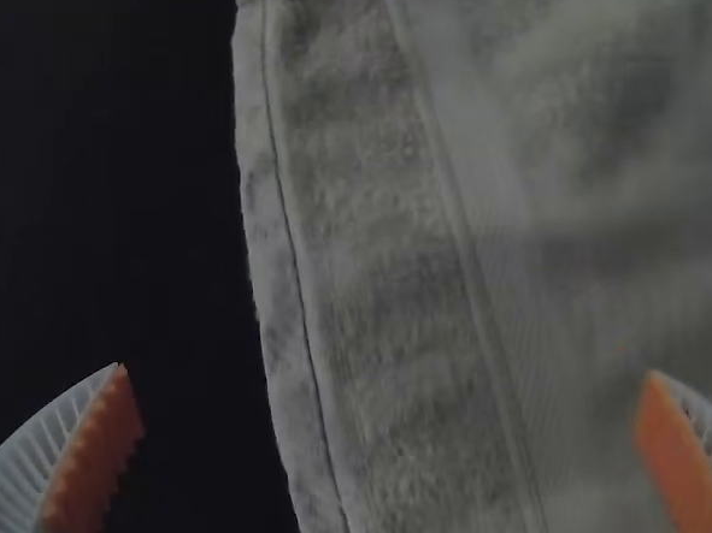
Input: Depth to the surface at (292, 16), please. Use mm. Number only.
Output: 237
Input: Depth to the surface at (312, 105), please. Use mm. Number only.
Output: 223
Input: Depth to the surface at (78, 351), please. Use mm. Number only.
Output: 192
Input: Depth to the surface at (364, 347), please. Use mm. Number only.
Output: 195
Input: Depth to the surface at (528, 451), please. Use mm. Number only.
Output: 185
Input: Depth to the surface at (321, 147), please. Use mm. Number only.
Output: 217
